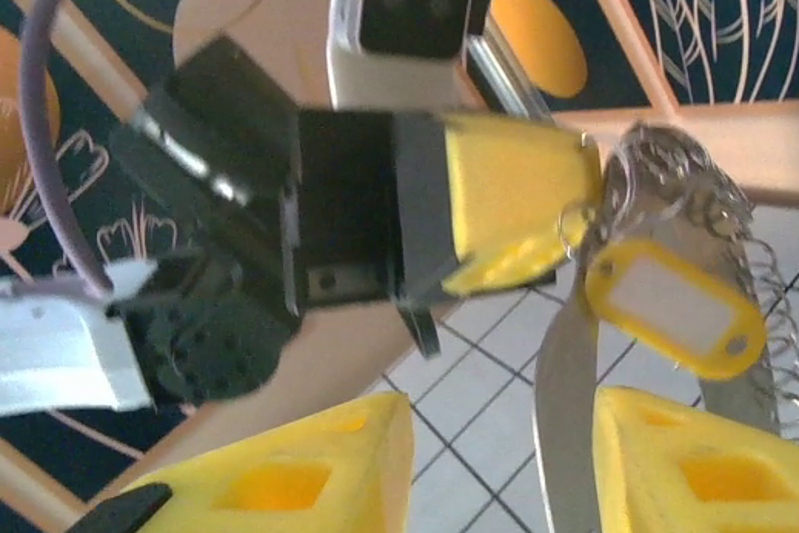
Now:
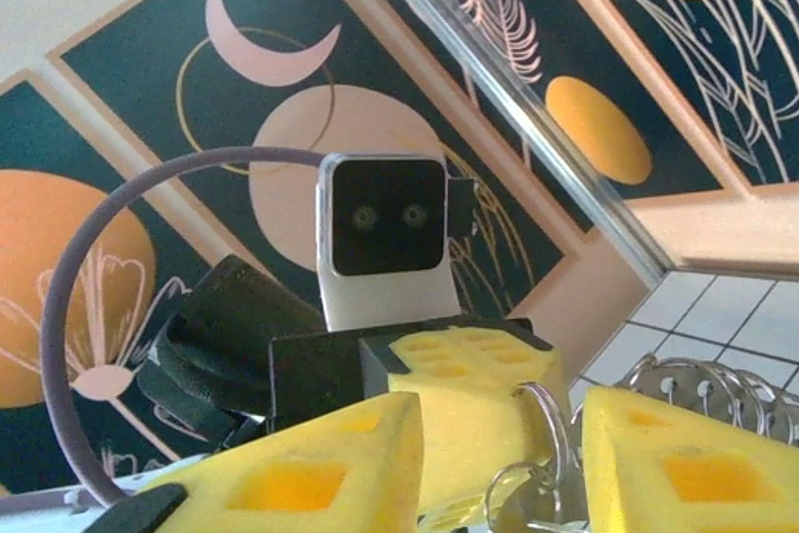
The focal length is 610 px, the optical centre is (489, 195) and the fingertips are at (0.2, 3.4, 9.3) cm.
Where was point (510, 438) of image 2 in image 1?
[568, 183]
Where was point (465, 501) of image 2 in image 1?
[519, 241]
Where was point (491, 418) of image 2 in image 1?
[550, 165]
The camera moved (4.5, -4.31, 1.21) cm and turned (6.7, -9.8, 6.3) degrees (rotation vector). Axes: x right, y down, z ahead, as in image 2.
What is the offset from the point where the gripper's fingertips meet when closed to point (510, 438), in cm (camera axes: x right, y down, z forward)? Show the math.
In image 1: (568, 183)
Lens distortion: small
With the camera's turn undone = (568, 183) rotated by (-6.7, 9.8, -6.3) degrees = (680, 241)
Disparity in y = 241 - 438 = -197 px
Pixels from centre = 241 - 195 = 46 px
Depth = (focal length * move down - pixels from centre * move ahead) / disparity = (610 * (-4.31) - 46 * 1.21) / (-197) = (-2629.1 - 55.66) / (-197) = -2684.76 / (-197) = 13.6 cm
Right of the camera = (x - centre x) * depth / focal length = (510 - 489) * 13.6 / 610 = 0.5 cm
Down from the camera = (y - centre y) * depth / focal length = (438 - 195) * 13.6 / 610 = 5.4 cm
From the fingertips = (right, down, depth) - fingertips = (0.5, 5.4, 13.6) - (0.2, 3.4, 9.3) = (0.3, 2.0, 4.3) cm
If I closed now, would that point be between the fingertips? no
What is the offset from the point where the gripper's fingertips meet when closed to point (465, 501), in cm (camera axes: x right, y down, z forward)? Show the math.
In image 1: (519, 241)
Lens distortion: small
With the camera's turn undone = (519, 241) rotated by (-6.7, 9.8, -6.3) degrees = (636, 306)
Disparity in y = 306 - 501 = -195 px
Pixels from centre = 306 - 195 = 111 px
Depth = (focal length * move down - pixels from centre * move ahead) / disparity = (610 * (-4.31) - 111 * 1.21) / (-195) = (-2629.1 - 134.31) / (-195) = -2763.41 / (-195) = 14.2 cm
Right of the camera = (x - centre x) * depth / focal length = (465 - 489) * 14.2 / 610 = -0.6 cm
Down from the camera = (y - centre y) * depth / focal length = (501 - 195) * 14.2 / 610 = 7.1 cm
From the fingertips = (right, down, depth) - fingertips = (-0.6, 7.1, 14.2) - (0.2, 3.4, 9.3) = (-0.8, 3.7, 4.9) cm
If I closed now, would that point be between the fingertips? no
